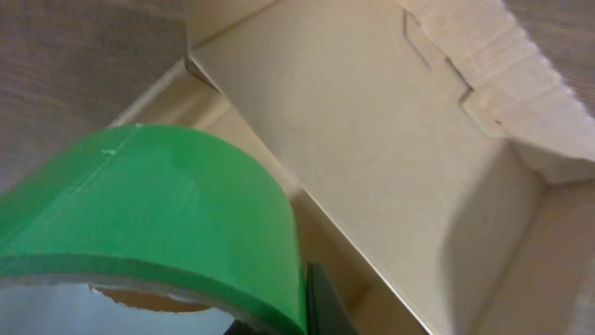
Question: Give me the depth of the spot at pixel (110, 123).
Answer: Roughly 24.0cm from the viewpoint.

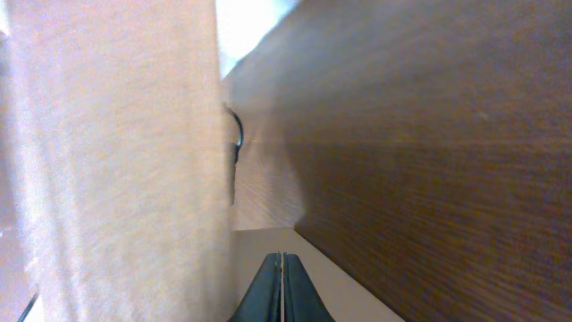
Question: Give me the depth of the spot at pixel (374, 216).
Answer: Roughly 18.1cm from the viewpoint.

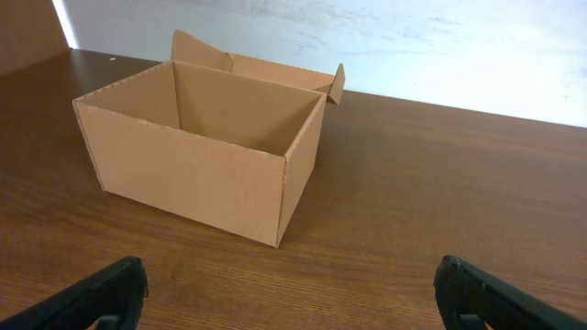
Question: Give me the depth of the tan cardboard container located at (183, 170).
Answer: Roughly 25.1cm from the viewpoint.

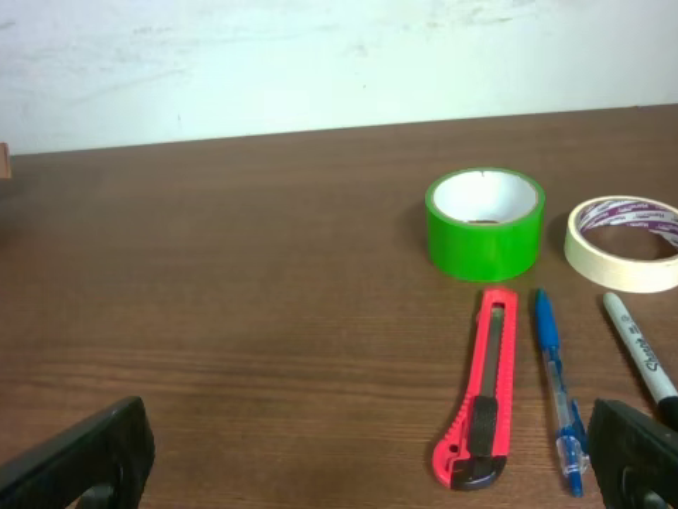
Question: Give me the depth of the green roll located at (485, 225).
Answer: Roughly 31.5cm from the viewpoint.

